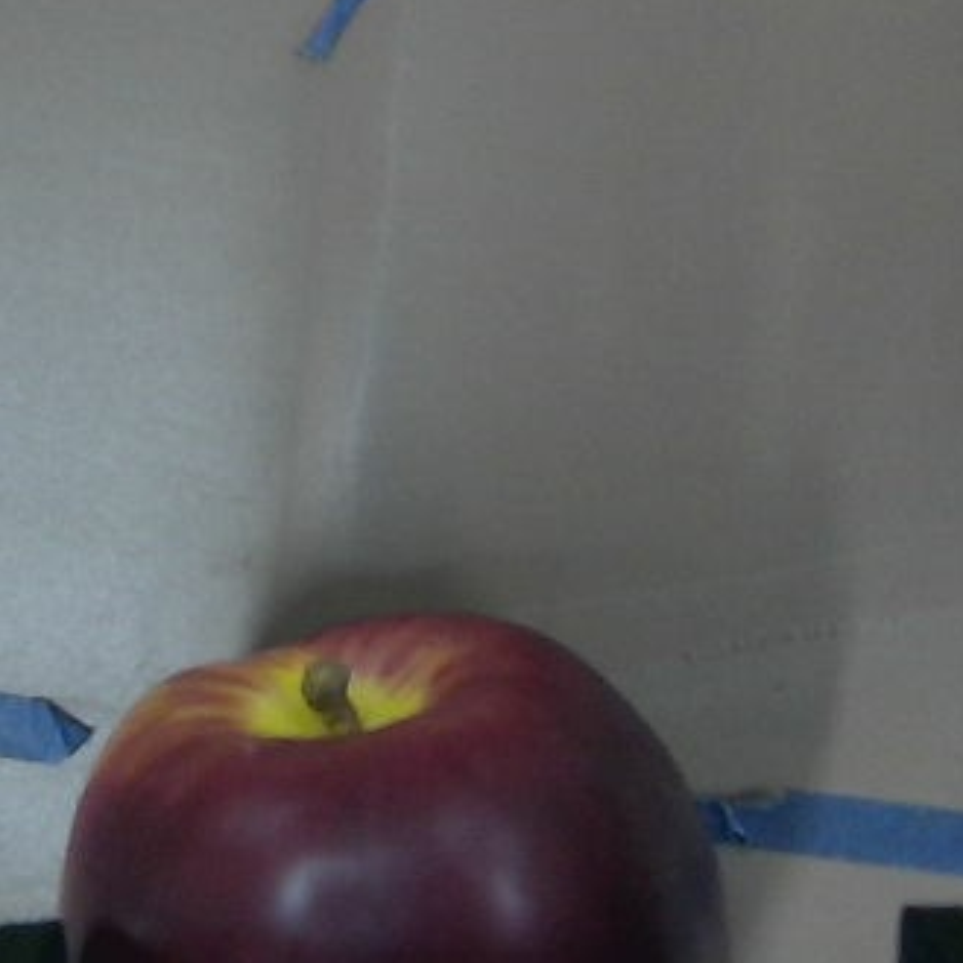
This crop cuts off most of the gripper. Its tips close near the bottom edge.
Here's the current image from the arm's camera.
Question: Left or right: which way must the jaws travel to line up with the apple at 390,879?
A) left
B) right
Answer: A) left

